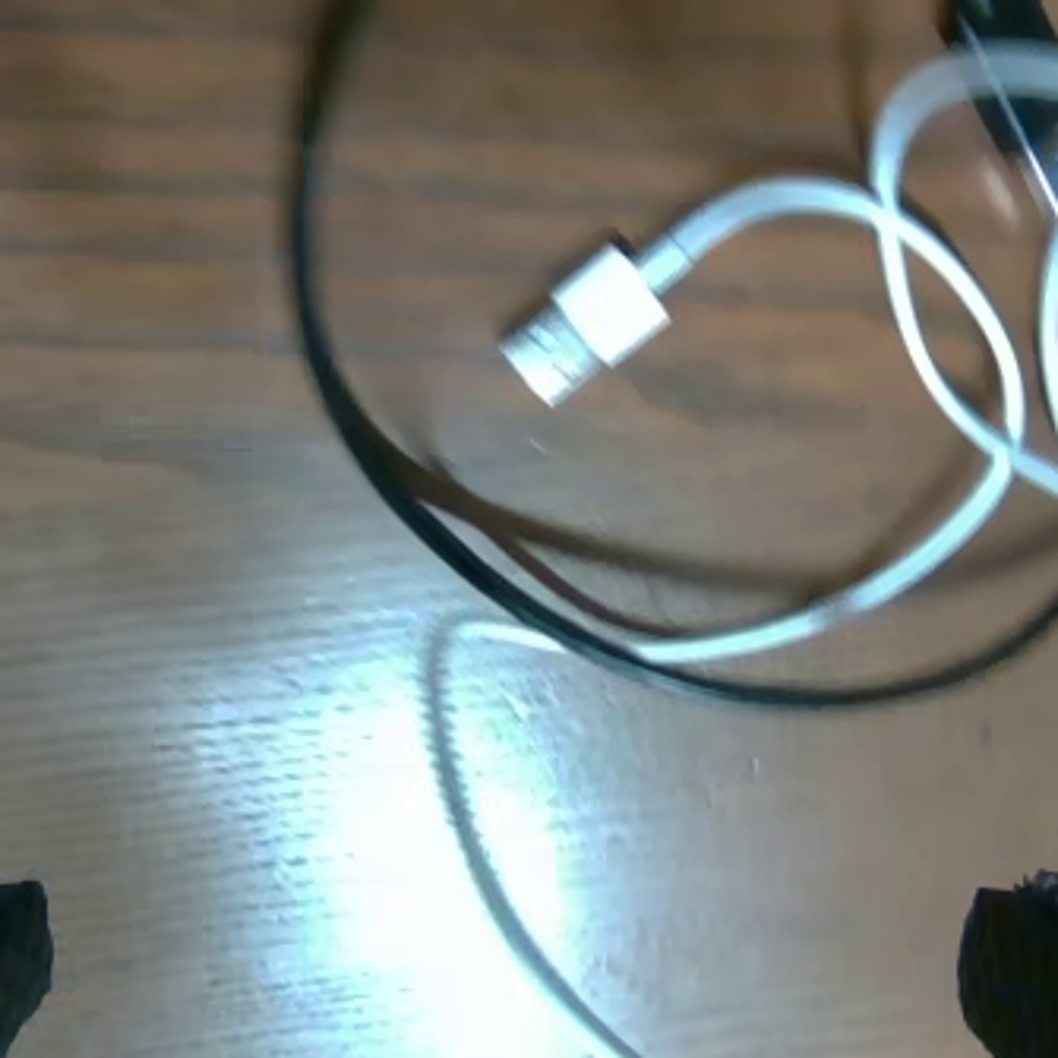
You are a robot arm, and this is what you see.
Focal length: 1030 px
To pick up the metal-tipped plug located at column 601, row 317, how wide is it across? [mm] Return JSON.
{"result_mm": 16}

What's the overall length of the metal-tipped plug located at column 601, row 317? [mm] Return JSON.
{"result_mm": 27}

